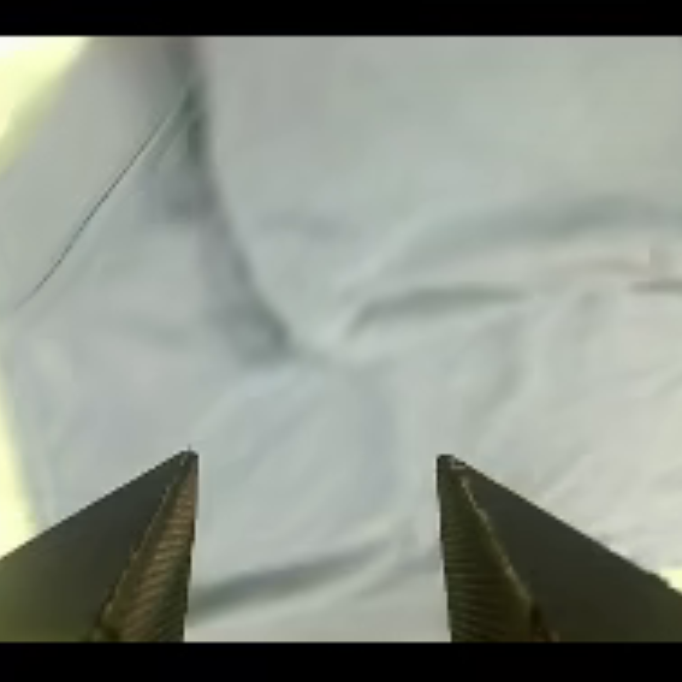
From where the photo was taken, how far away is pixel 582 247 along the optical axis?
0.991 feet

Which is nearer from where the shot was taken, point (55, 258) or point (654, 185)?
point (55, 258)

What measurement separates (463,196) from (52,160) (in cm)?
12.1

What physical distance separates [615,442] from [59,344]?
26.3 centimetres

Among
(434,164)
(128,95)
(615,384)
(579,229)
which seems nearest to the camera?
(128,95)

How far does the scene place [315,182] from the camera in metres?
0.233

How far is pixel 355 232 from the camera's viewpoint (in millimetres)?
250

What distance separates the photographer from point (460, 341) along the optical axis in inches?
11.88

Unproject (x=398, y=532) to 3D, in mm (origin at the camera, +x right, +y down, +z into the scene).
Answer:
(24, 79, 355)

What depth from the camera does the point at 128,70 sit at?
7.53 inches

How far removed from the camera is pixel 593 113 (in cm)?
26.6

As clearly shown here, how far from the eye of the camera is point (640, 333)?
352mm

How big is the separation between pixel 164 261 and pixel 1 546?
0.107 m

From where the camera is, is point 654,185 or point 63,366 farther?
point 654,185

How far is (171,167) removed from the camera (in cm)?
21.1

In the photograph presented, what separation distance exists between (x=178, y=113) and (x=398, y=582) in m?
0.245

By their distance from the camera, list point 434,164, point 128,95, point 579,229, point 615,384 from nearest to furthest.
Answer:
point 128,95 → point 434,164 → point 579,229 → point 615,384

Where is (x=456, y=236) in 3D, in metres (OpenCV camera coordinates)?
(0.036, -0.033, 0.270)

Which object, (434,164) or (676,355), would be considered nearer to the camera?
(434,164)

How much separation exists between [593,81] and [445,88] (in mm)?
53

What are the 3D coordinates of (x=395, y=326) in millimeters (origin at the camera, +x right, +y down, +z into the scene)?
(18, -5, 282)

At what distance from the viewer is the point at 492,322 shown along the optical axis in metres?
0.304

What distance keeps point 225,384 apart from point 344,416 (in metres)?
0.052
